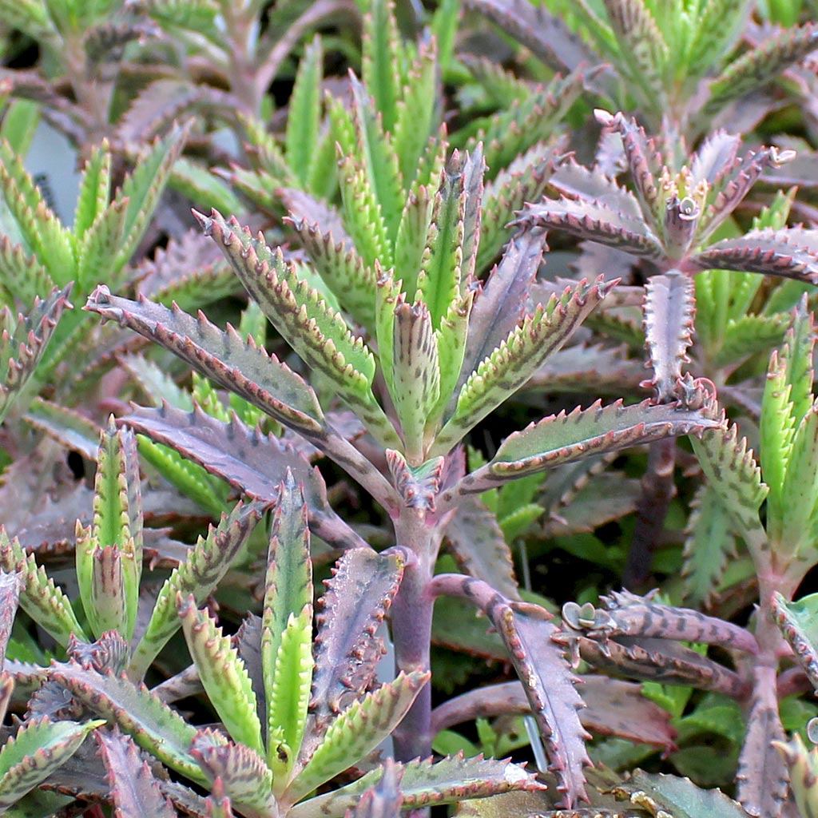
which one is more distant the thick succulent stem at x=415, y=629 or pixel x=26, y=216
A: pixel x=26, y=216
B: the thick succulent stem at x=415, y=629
A
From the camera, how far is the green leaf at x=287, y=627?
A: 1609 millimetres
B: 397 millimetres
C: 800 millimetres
B
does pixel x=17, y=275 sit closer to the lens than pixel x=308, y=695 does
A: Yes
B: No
B
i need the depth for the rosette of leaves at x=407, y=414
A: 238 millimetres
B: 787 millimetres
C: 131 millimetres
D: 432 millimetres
D
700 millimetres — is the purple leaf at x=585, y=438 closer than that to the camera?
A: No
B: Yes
B
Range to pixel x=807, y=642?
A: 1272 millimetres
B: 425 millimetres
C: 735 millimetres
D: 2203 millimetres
B
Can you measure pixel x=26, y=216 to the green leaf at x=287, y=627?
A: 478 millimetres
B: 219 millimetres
B
